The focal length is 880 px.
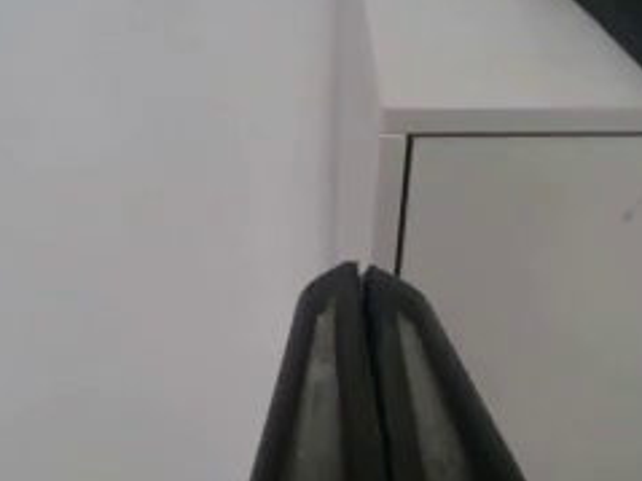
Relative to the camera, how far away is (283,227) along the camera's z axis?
0.580 m

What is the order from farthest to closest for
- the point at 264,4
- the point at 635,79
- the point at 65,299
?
the point at 65,299 > the point at 264,4 > the point at 635,79

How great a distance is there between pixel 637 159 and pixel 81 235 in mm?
404

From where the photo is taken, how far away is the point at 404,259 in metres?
0.281

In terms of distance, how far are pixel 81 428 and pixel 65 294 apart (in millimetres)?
144

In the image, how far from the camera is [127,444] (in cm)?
70.6

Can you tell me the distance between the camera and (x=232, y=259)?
59.5 centimetres

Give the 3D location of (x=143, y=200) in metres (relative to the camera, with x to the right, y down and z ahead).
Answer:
(-0.116, -0.025, 0.565)

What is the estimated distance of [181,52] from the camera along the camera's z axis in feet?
1.671

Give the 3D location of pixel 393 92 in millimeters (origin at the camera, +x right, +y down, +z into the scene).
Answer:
(20, -41, 252)

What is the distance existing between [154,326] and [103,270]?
61 millimetres

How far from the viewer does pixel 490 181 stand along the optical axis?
0.870ft

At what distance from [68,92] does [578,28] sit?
0.326 meters

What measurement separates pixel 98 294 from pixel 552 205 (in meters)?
0.409

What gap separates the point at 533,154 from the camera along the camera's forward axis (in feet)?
0.858

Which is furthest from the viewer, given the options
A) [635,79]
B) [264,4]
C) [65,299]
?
[65,299]

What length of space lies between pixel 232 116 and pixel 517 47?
10.96 inches

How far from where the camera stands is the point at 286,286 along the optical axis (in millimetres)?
609

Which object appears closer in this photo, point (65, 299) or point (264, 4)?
point (264, 4)

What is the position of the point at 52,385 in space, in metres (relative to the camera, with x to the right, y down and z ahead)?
(-0.210, 0.113, 0.661)

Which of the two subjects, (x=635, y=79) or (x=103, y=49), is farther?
(x=103, y=49)

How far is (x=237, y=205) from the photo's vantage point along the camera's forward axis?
56.8 centimetres
